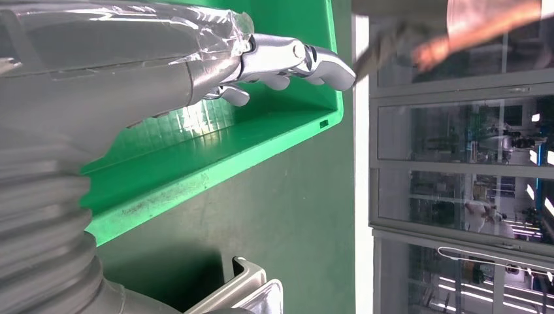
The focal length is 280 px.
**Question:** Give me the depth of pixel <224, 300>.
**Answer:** I'd say 28.8 cm.

